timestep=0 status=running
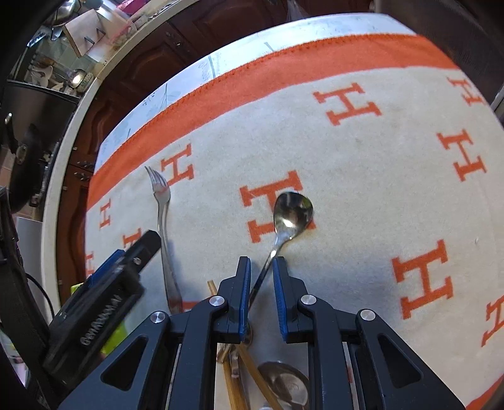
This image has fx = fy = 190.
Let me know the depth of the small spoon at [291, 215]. Approximately 12.2 centimeters
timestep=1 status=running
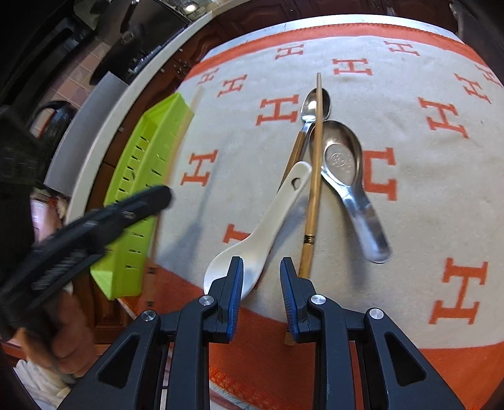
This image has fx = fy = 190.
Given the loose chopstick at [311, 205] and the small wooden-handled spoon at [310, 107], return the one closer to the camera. The loose chopstick
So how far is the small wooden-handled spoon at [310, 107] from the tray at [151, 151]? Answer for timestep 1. Approximately 19.1 centimeters
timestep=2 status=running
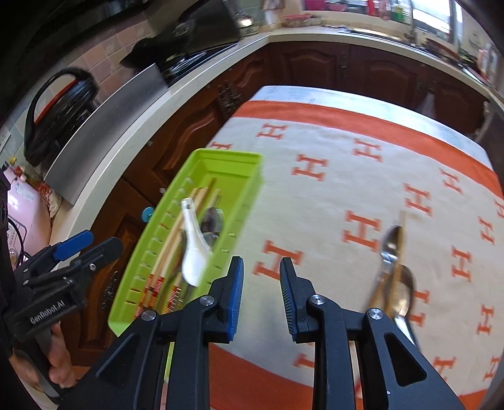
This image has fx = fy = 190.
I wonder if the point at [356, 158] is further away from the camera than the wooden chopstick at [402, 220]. Yes
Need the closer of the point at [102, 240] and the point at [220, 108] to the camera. The point at [102, 240]
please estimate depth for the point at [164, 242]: Approximately 25.3 centimeters
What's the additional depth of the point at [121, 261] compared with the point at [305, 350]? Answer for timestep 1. Approximately 6.7 centimeters
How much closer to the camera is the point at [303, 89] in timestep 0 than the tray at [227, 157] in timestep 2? 12.5 centimeters
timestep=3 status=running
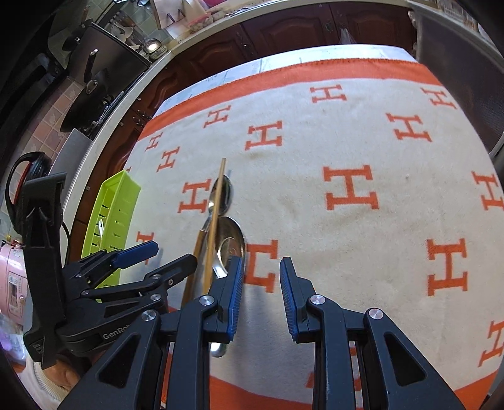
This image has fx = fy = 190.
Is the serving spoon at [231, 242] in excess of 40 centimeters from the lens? No
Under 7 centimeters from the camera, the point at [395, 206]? No
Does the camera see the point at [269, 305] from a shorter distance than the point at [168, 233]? Yes
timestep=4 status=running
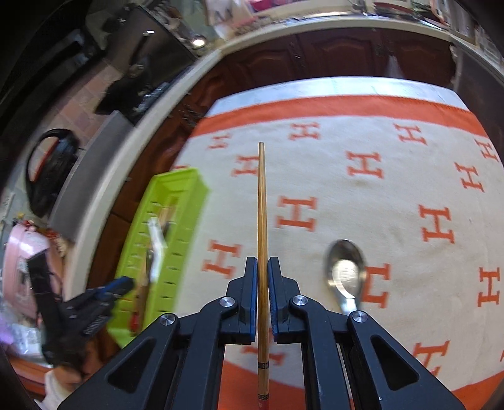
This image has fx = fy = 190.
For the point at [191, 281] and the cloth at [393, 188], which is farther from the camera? The point at [191, 281]
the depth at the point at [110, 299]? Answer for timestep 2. Approximately 31.4 centimeters
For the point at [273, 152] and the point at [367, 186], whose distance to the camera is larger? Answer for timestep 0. The point at [273, 152]
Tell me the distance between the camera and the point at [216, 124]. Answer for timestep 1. Approximately 22.2 centimeters
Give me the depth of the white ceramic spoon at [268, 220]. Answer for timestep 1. Approximately 12.7 centimeters
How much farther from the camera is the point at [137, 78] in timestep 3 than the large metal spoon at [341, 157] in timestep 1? 39.3 centimeters
